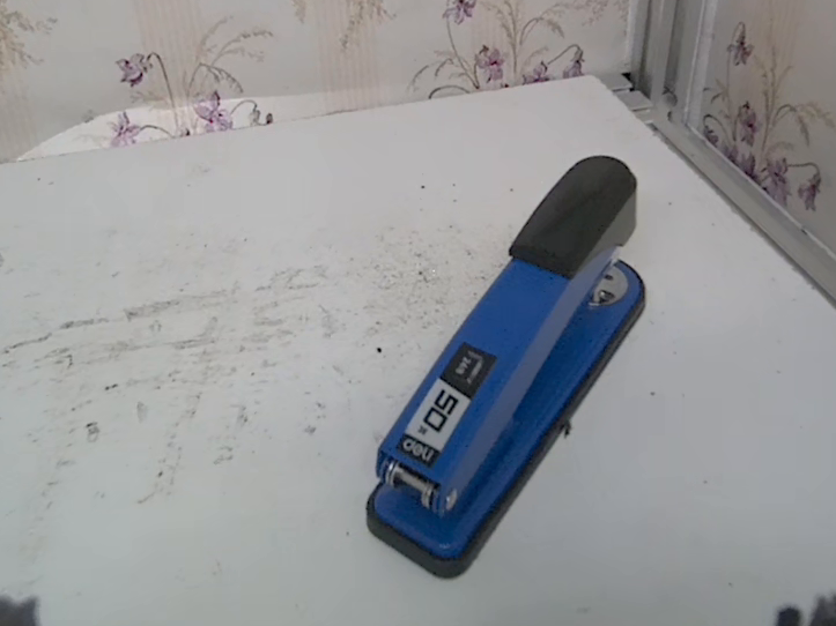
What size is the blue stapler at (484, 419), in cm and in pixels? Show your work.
Real size ≈ 15.0 cm
Endpoints: (399, 549), (635, 190)
Size in pixels = √((635 − 399)² + (549 − 190)²) = 430 px
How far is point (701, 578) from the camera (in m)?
0.232
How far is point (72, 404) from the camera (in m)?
0.296
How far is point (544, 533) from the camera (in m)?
0.246
